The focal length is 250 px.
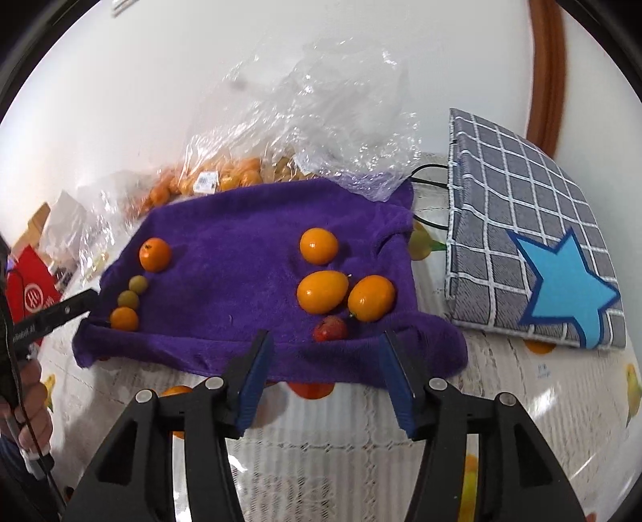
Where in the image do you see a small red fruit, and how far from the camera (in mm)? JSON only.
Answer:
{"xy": [330, 329], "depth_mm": 164}

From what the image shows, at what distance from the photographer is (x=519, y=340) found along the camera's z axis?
0.154 meters

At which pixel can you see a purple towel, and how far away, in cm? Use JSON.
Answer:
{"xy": [241, 241], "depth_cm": 26.8}

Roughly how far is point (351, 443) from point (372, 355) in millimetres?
63

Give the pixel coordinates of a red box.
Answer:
(32,297)

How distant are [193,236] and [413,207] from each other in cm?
28.2

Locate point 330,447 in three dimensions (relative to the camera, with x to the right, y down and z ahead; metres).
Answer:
(0.003, 0.113, 0.132)

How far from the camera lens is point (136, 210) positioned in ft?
1.109

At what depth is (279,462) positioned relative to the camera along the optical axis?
126mm

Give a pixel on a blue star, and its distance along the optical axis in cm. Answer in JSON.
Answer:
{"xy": [534, 257], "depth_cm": 18.1}

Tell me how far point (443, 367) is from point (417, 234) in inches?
5.98

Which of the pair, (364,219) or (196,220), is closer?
(364,219)

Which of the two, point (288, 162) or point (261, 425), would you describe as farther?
point (288, 162)

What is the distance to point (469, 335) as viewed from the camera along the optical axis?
16.7cm

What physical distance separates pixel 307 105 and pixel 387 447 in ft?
1.231

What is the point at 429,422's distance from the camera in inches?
2.40

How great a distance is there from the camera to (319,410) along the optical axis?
15.0 cm

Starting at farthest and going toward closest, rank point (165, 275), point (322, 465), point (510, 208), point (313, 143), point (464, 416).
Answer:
point (313, 143)
point (165, 275)
point (510, 208)
point (322, 465)
point (464, 416)

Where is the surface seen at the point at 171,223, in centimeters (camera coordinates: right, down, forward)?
(-21.7, -7.0, 29.8)

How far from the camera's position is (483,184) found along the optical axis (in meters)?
0.222

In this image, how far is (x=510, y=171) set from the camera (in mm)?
229
